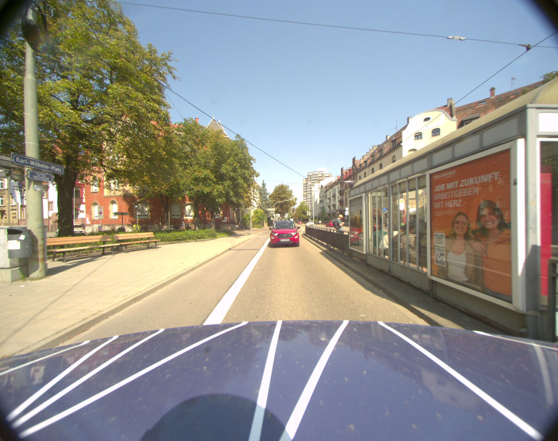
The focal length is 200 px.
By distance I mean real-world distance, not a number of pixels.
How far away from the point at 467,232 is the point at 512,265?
24.2 inches

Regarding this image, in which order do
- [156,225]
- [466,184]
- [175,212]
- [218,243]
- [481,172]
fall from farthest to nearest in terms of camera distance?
[175,212], [156,225], [218,243], [466,184], [481,172]

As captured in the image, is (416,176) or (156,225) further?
(156,225)

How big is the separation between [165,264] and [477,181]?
888cm

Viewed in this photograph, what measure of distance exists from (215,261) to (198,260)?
2.28ft

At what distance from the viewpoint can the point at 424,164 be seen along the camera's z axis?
350cm

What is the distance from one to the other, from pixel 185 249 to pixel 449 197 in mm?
11647

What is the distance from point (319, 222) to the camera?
77.9 m

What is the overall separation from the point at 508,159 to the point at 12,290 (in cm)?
935

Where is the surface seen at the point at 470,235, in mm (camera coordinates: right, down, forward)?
(2525, 165, 2600)

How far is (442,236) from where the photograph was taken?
9.91 feet

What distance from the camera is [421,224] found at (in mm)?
3609

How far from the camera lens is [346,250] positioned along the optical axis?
7745 mm

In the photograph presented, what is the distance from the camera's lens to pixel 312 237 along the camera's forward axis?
632 inches

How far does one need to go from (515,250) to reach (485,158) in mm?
1141

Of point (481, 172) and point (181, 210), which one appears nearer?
point (481, 172)

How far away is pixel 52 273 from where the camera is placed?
19.6 ft

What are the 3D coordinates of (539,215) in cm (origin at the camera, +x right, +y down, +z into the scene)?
(263, -7, 199)

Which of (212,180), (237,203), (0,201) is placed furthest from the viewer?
(0,201)

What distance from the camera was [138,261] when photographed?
7912mm

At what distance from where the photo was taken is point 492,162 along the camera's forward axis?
2.33 m

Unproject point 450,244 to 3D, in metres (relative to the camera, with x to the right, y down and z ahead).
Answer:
(2.52, 0.31, 2.90)

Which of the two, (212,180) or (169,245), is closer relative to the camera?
(169,245)
